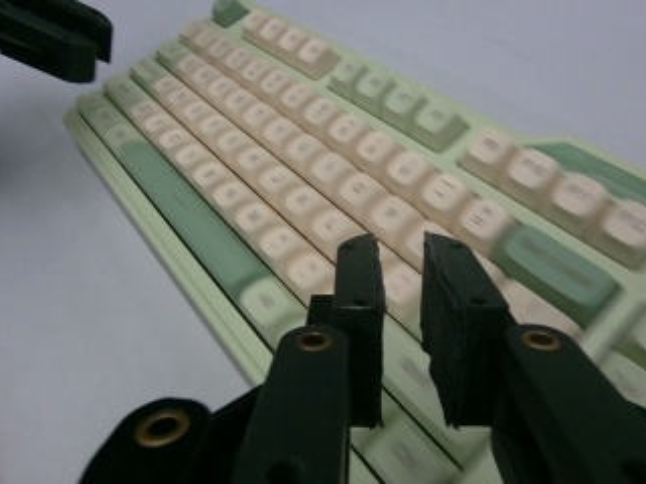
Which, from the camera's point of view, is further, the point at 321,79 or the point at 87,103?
the point at 87,103

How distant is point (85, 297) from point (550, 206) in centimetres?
20.8

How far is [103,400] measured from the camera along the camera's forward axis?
7.25 inches

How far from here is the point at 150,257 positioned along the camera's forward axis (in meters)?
0.223

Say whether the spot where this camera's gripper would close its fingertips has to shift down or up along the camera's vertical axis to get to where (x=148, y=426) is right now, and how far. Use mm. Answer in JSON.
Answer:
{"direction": "down", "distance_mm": 16}

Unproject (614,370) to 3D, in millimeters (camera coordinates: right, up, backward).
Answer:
(82, -36, -115)

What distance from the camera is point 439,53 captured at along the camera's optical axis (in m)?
0.267

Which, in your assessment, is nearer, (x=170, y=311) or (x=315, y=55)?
(x=170, y=311)

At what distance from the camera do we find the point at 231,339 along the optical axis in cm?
16.2

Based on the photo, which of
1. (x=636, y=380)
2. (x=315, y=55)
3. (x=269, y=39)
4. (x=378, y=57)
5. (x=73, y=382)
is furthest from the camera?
(x=378, y=57)

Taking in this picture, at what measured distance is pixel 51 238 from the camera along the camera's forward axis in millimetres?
247

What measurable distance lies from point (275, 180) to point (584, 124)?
0.508 ft

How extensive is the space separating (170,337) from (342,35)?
0.753 feet

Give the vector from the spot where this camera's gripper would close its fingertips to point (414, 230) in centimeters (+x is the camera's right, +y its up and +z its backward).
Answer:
(1.5, 1.3, -4.8)

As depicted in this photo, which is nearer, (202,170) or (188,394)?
(188,394)

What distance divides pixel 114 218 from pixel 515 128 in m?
0.218

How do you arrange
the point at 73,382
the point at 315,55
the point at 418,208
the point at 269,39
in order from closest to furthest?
1. the point at 418,208
2. the point at 73,382
3. the point at 315,55
4. the point at 269,39

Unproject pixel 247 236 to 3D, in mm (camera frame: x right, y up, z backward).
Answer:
(-30, 2, -180)

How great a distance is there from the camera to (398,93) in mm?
193

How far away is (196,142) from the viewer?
0.224 metres

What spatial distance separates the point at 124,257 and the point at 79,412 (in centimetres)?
7.5

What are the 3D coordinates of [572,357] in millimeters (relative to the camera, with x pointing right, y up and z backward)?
(38, -18, -64)

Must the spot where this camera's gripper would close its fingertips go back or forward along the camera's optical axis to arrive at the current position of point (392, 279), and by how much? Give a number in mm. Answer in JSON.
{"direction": "forward", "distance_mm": 39}

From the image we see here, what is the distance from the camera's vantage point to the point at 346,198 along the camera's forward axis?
0.176m

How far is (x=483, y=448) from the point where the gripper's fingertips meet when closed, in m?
0.056

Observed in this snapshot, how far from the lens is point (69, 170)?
28.0cm

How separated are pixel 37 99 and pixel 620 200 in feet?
1.247
